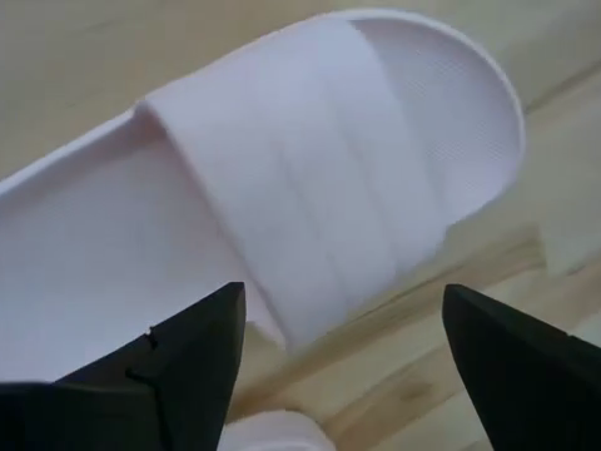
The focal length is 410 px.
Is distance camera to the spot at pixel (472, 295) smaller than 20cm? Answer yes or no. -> yes
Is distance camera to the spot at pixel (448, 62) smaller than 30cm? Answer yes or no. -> yes
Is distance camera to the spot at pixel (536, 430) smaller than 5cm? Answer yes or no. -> no
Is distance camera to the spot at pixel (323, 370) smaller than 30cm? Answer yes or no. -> yes
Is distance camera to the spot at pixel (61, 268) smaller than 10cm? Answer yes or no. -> no
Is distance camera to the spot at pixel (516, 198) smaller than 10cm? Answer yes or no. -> no
